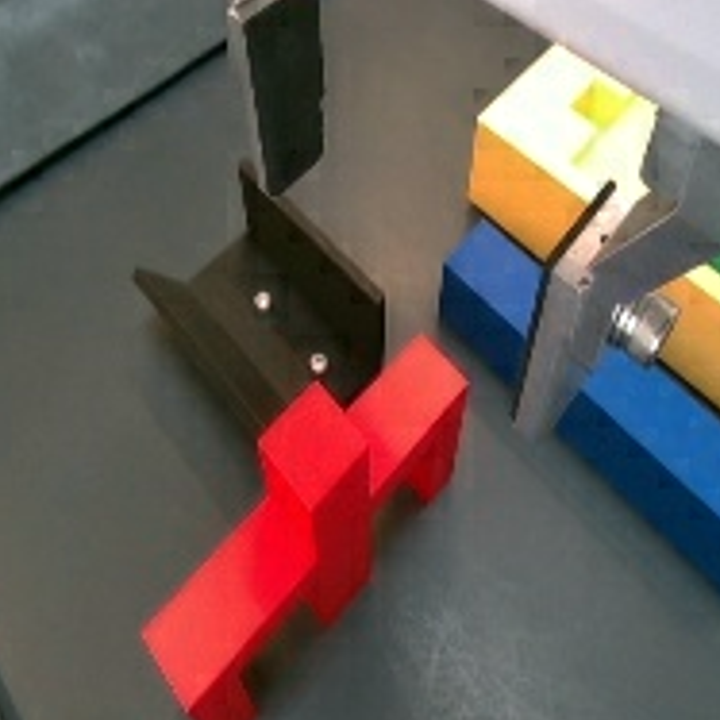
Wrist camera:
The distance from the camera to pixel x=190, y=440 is 34 cm.
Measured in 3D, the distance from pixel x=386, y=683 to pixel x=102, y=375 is 21 cm.
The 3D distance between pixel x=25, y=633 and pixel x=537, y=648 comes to 25 cm.
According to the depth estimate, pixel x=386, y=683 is 28 cm from the camera.
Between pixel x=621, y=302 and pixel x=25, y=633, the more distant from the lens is pixel x=25, y=633.
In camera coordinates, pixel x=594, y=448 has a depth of 32 cm.
